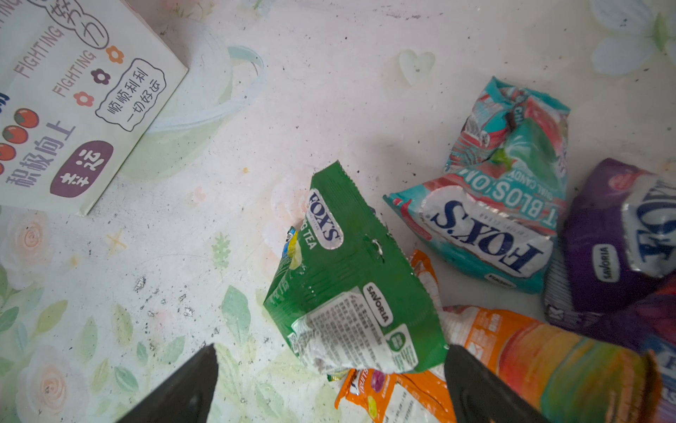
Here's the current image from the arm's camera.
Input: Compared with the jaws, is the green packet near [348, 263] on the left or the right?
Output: Right
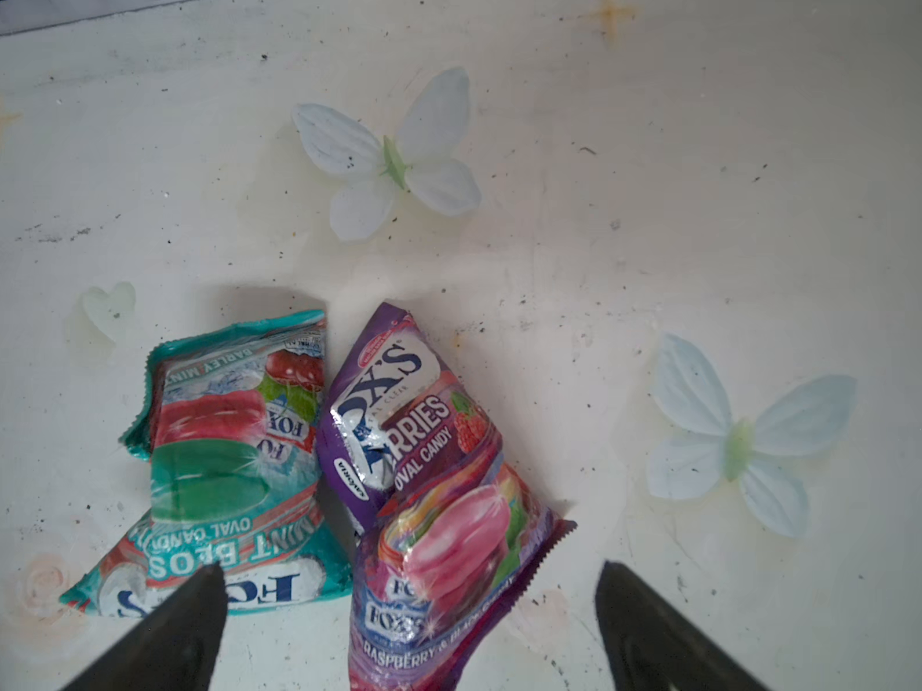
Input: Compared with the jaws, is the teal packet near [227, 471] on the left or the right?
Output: Left
